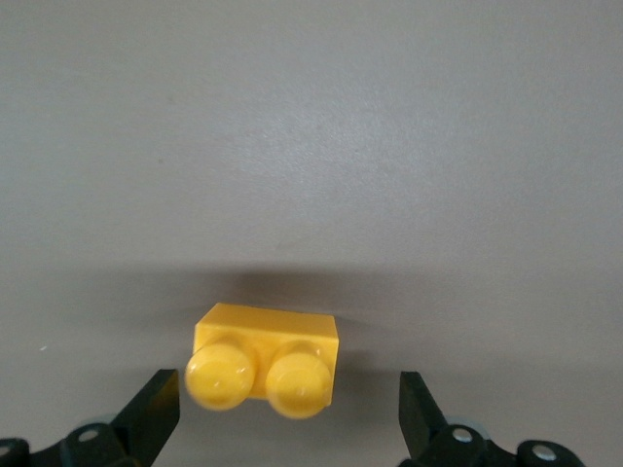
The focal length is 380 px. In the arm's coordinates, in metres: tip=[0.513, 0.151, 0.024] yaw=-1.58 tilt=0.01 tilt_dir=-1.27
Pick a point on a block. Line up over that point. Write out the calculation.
Block: at (265, 361)
Where the gripper would land: (290, 380)
Gap right in the image ≈ -0.010 m
Gap up in the image ≈ 0.012 m
Image right, in the arm's axes = (cos(yaw), sin(yaw)) = (cos(-1.58), sin(-1.58)) = (-0.009, -1.000)
Image up, in the arm's axes = (-sin(yaw), cos(yaw)) = (1.000, -0.009)
Move = gap right * image right + gap up * image up = -0.010 * (-0.009, -1.000) + 0.012 * (1.000, -0.009) = (0.012, 0.010) m
Target = tip + move = (0.513, 0.151) + (0.012, 0.010) = (0.525, 0.161) m
Distance to move = sqrt(0.012^2 + 0.010^2) = 0.016 m
Lined up already (within 0.02 m)? 0.016 < 0.02, so yes
